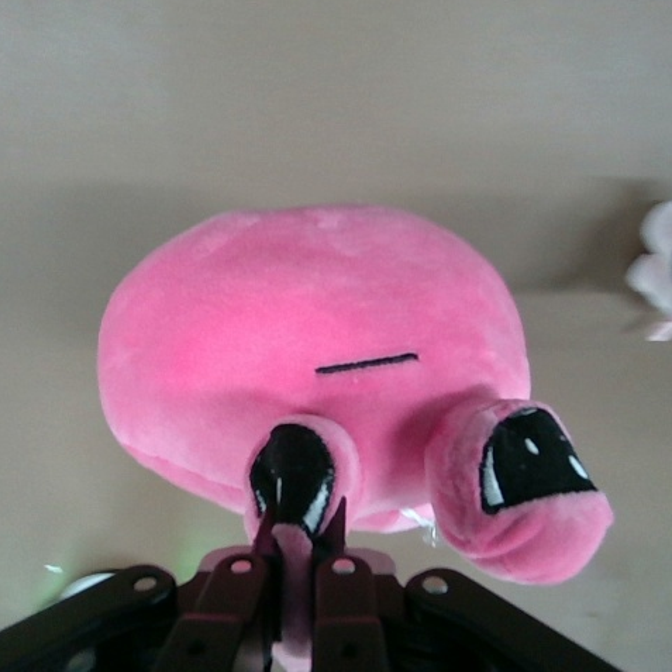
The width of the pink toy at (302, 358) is 151 millimeters.
